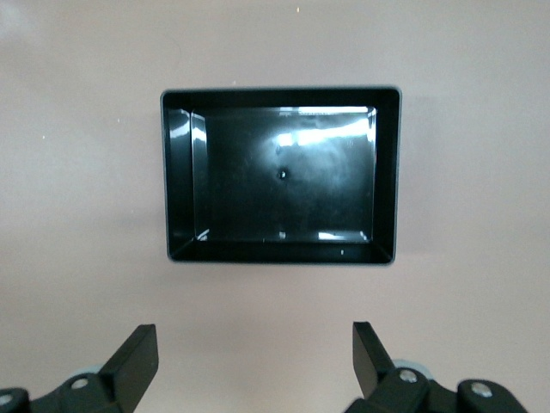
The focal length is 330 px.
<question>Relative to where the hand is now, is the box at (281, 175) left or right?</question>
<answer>Right!</answer>
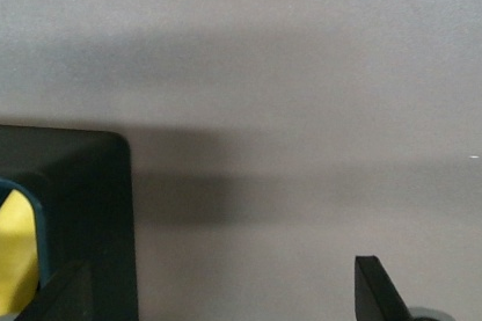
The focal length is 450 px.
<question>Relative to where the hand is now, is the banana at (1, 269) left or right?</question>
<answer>Left!</answer>
